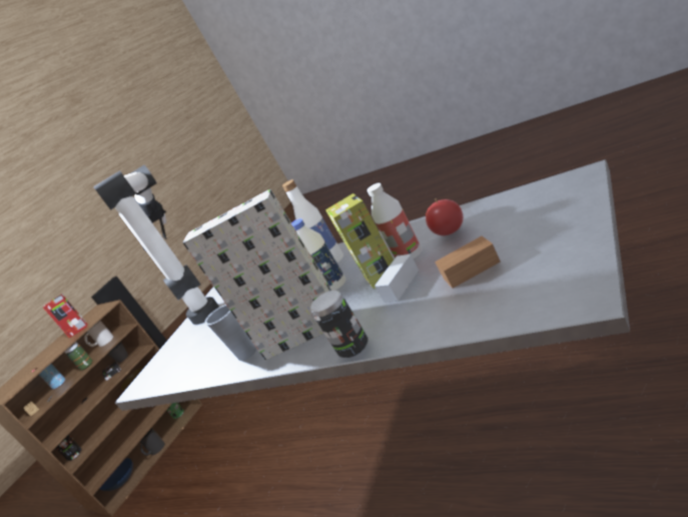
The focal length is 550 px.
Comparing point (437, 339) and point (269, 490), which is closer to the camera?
point (437, 339)

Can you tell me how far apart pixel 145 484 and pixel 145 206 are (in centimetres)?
143.0

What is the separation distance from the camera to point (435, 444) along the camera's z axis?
182.8 centimetres

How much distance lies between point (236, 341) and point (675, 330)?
55.66 inches

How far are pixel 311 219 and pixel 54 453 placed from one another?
6.388 ft

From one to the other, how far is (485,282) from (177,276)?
0.827 m

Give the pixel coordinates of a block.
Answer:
[468,262]

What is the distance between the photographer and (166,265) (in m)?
1.411

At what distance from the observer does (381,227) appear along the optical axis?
45.90 inches

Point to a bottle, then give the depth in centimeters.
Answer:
[393,223], 115.0 centimeters

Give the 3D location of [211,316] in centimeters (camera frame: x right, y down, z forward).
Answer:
(-28.6, 12.4, 116.7)

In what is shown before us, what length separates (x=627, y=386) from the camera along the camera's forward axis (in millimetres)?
1664

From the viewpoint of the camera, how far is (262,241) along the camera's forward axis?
3.318ft

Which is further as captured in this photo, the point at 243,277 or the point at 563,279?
the point at 243,277

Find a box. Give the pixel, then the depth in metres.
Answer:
[362,237], 1.115 metres

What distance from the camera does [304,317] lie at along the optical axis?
1079 mm

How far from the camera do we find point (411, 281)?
3.618ft

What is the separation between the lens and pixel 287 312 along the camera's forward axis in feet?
3.524

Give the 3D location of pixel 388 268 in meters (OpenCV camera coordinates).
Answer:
(0.092, 0.020, 1.149)
